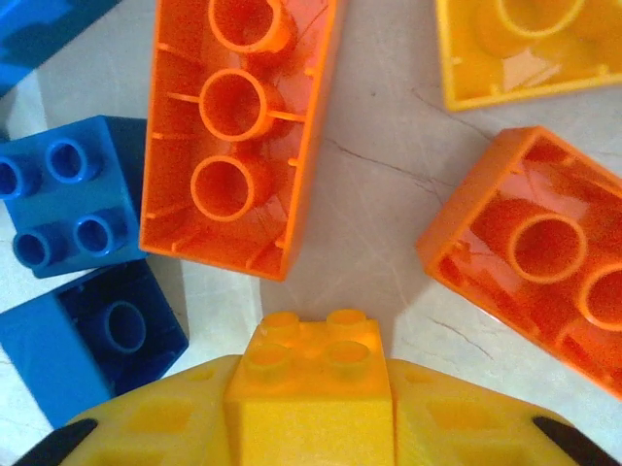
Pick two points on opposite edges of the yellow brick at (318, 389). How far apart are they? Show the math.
Actual span ≈ 3.0 cm
Opposite edges: (226, 392), (388, 387)
Apparent span = sqrt((388 - 226)^2 + (392 - 387)^2) = 162 px
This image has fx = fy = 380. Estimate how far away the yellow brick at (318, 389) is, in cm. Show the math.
Depth = focal length * actual span / apparent span = 380 * 3.0 / 162 = 7.0 cm
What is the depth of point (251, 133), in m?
0.072
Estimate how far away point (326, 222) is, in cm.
9.5
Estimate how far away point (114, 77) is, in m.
0.095
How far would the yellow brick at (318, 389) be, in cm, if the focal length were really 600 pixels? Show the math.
Depth = focal length * actual span / apparent span = 600 * 3.0 / 162 = 11.1 cm
